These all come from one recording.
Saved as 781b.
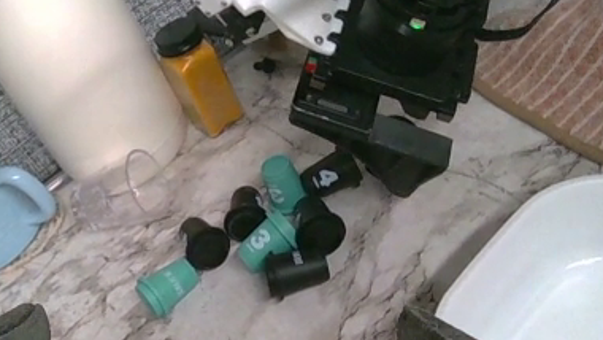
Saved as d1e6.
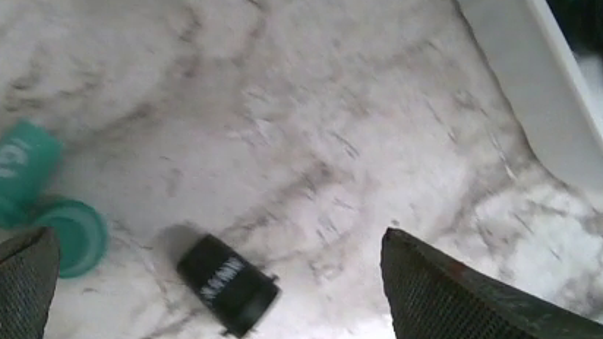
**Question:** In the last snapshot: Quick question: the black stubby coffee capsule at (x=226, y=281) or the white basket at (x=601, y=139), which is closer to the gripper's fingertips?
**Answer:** black stubby coffee capsule

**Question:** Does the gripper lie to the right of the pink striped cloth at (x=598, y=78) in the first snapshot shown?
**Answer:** No

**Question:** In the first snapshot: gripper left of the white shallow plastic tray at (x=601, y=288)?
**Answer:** Yes

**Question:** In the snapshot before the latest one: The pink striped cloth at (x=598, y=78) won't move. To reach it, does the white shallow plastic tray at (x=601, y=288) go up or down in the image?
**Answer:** up

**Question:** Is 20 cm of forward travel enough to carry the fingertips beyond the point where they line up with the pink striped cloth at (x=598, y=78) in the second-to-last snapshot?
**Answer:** No

